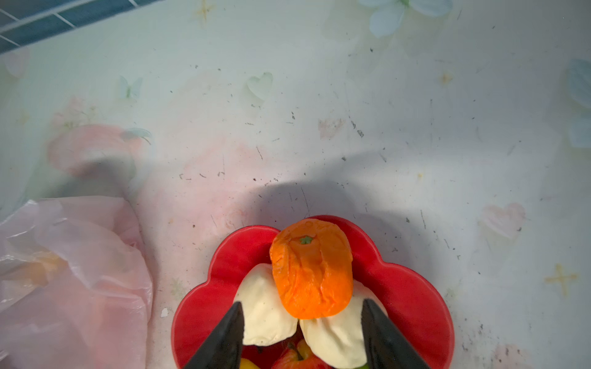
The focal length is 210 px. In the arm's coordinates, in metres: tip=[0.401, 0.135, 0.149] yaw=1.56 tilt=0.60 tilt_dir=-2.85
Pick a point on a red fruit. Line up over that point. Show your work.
Red fruit: pixel (294, 356)
Where the gripper would land: (310, 284)
Offset right in the picture ≈ -0.025 m
Offset up in the picture ≈ -0.082 m
Picture right, in the arm's axes = (cos(yaw), sin(yaw)) = (cos(1.56), sin(1.56)) = (0.011, 1.000)
Picture up, in the arm's axes = (-sin(yaw), cos(yaw)) = (-1.000, 0.011)
Move = offset right * picture right + offset up * picture up = -0.025 * (0.011, 1.000) + (-0.082) * (-1.000, 0.011) = (0.082, -0.026) m
New position = tip + move = (0.401, 0.135) + (0.082, -0.026) = (0.483, 0.109) m
Length of the move = sqrt(0.082^2 + (-0.026)^2) = 0.086 m
Already lined up (within 0.02 m)? 0.086 >= 0.02, so no
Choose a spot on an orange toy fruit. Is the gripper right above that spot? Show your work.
Orange toy fruit: pixel (310, 249)
Where the gripper would land: (310, 284)
Offset right in the picture ≈ 0.000 m
Offset up in the picture ≈ 0.019 m
Picture right, in the arm's axes = (cos(yaw), sin(yaw)) = (cos(1.56), sin(1.56)) = (0.011, 1.000)
Picture up, in the arm's axes = (-sin(yaw), cos(yaw)) = (-1.000, 0.011)
Move = offset right * picture right + offset up * picture up = 0.000 * (0.011, 1.000) + 0.019 * (-1.000, 0.011) = (-0.019, 0.000) m
New position = tip + move = (0.401, 0.135) + (-0.019, 0.000) = (0.382, 0.135) m
Length of the move = sqrt((-0.019)^2 + 0.000^2) = 0.019 m
Lined up (within 0.02 m)? 0.019 < 0.02, so yes
